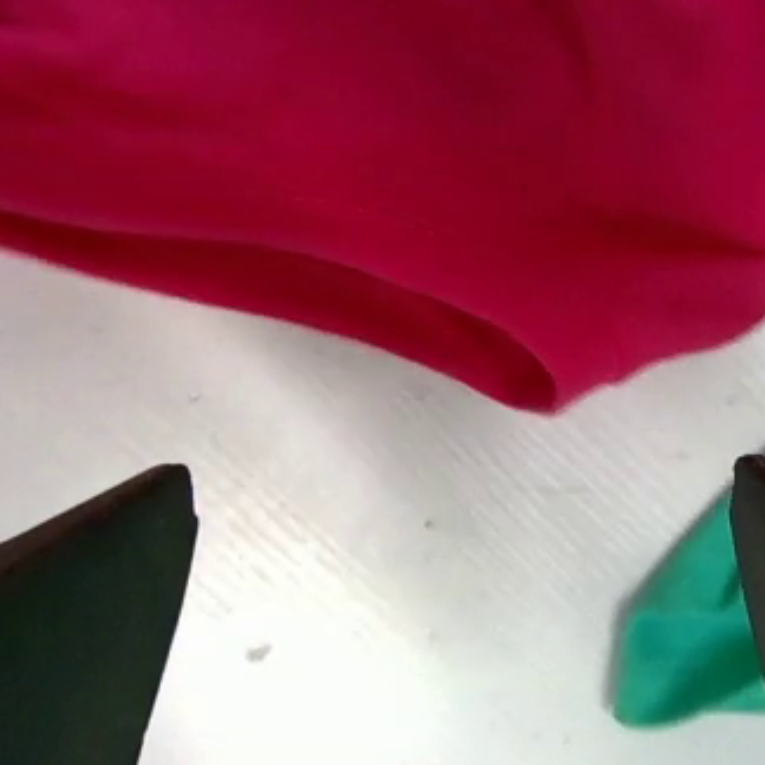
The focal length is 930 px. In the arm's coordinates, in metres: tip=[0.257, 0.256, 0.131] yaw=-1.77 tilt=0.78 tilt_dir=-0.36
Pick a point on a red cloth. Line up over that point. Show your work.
Red cloth: at (476, 81)
Spot straight below the gripper: (416, 388)
Offset right in the image ≈ 0.011 m
Offset up in the image ≈ 0.075 m
Image right, in the arm's axes = (cos(yaw), sin(yaw)) = (cos(-1.77), sin(-1.77)) = (-0.198, -0.980)
Image up, in the arm's axes = (-sin(yaw), cos(yaw)) = (0.980, -0.198)
Move = offset right × image right + offset up × image up = 0.011 × (-0.198, -0.980) + 0.075 × (0.980, -0.198) = (0.071, -0.026) m
New position = tip + move = (0.257, 0.256) + (0.071, -0.026) = (0.328, 0.230) m
Length of the move = √(0.071² + (-0.026)²) = 0.076 m
Lined up before moving (within 0.02 m)? 0.076 ≥ 0.02, so no
